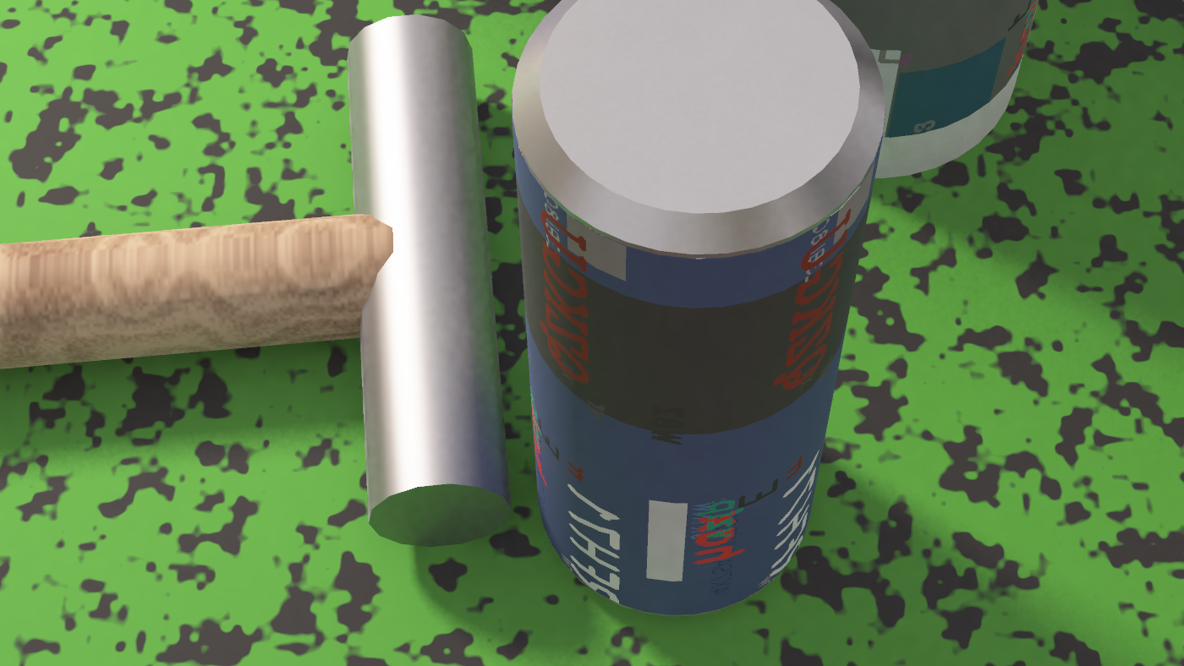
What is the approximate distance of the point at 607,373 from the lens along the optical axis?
31.7 cm

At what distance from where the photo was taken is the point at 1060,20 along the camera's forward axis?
0.47m

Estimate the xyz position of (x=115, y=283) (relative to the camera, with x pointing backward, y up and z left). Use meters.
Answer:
(-0.405, 0.010, 0.093)

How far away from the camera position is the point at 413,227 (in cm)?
40.9

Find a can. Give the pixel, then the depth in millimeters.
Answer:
(688, 281), 288 millimeters

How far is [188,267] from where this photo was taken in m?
0.41

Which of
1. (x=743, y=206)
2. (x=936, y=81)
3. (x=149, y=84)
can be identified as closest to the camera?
(x=743, y=206)

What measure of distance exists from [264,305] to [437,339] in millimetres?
37

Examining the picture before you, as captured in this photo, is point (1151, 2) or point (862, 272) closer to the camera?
point (862, 272)

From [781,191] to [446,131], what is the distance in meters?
0.15

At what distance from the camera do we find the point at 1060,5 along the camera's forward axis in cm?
46.9

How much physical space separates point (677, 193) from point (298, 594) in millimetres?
151

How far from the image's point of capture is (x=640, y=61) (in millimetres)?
294

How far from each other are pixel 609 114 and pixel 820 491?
0.461 feet

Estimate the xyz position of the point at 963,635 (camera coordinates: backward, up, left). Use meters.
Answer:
(-0.393, -0.057, -0.070)

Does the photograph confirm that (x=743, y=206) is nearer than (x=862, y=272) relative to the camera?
Yes

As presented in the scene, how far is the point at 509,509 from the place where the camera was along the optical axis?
1.285ft

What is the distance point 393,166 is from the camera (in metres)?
0.42
